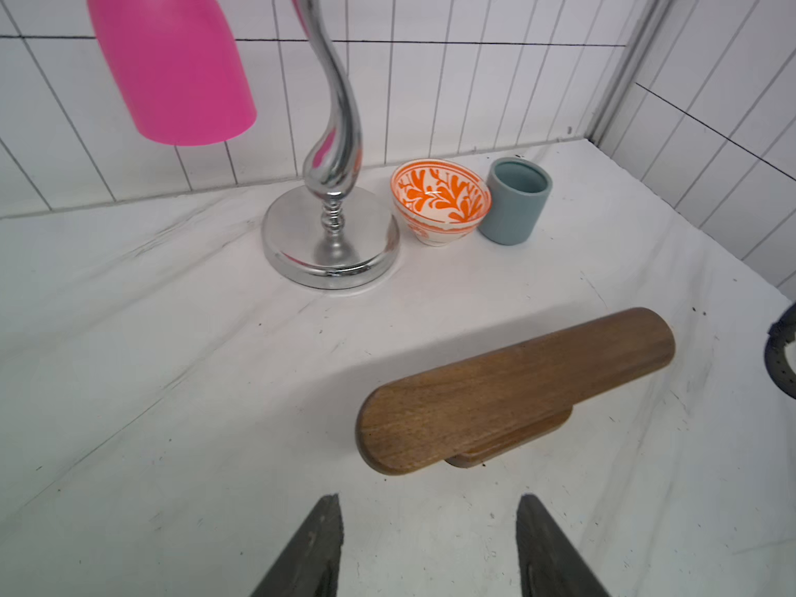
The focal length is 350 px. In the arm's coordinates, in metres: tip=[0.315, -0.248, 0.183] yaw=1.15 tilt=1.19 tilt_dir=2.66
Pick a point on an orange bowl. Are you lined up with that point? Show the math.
Orange bowl: at (441, 193)
Going straight down, the gripper lands at: (380, 580)
Offset right in the picture ~ 0.044 m
Offset up in the picture ~ 0.359 m
Picture right, in the arm's axes = (cos(yaw), sin(yaw)) = (cos(1.15), sin(1.15)) = (0.408, 0.913)
Picture up, in the arm's axes = (-sin(yaw), cos(yaw)) = (-0.913, 0.408)
Move = offset right * picture right + offset up * picture up = 0.044 * (0.408, 0.913) + 0.359 * (-0.913, 0.408) = (-0.310, 0.187) m
Goal = tip + move = (0.315, -0.248) + (-0.310, 0.187) = (0.005, -0.061) m
Length of the move = sqrt((-0.310)**2 + 0.187**2) = 0.362 m
Lined up (within 0.02 m)? 0.362 >= 0.02, so no
